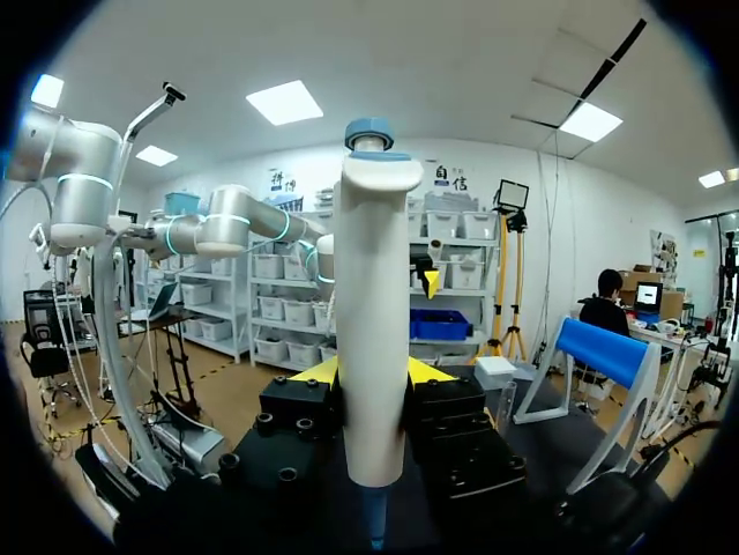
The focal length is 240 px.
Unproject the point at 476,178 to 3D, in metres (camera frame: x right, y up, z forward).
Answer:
(1.129, 1.011, 2.399)

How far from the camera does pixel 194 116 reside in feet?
5.523

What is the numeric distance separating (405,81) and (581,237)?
2617 millimetres

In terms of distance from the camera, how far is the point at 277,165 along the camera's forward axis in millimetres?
2803

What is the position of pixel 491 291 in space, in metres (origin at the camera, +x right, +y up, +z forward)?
(0.997, -0.186, 1.905)

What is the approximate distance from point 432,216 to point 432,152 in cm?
101.7

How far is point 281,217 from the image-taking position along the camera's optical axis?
71.7 centimetres

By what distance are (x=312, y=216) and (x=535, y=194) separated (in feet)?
8.077

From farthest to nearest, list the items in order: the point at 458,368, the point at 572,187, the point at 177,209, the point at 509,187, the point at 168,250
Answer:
1. the point at 177,209
2. the point at 572,187
3. the point at 509,187
4. the point at 458,368
5. the point at 168,250

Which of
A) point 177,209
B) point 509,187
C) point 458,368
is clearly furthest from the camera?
point 177,209

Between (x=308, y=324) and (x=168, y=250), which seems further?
(x=308, y=324)

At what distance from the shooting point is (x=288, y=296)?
2649 millimetres

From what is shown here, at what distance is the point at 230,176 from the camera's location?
9.666ft

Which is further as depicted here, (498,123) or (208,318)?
(208,318)

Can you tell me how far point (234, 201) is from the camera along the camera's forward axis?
1.687 feet

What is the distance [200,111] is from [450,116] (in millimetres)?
2611

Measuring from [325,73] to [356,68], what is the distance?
0.260 metres

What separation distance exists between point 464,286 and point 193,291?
10.061 ft

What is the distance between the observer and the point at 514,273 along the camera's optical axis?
228.7cm

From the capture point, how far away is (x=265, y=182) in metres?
2.826

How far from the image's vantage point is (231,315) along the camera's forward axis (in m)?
2.348

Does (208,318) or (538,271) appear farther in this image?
(208,318)

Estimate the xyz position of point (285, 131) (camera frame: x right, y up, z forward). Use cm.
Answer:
(-103.2, 161.8, 238.0)
